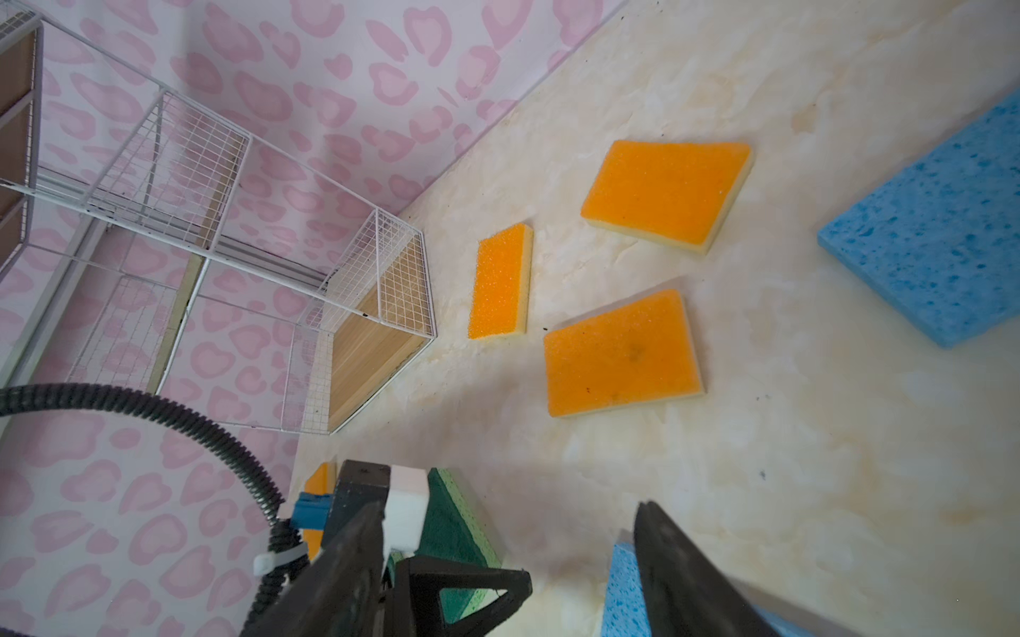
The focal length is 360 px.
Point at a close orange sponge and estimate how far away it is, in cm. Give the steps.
Pixel: (501, 277)
Endpoints: (496, 335), (506, 229)
Apparent size = √((506 - 496)² + (335 - 229)²) = 106 px
True size ≈ 11.2 cm
Depth = focal length × true size / apparent size = 360 × 11.2 / 106 = 38.0 cm
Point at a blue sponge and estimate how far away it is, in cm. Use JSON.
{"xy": [929, 237], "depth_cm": 17.1}
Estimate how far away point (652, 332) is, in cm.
24.8
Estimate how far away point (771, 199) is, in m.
0.236
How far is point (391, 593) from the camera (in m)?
0.206
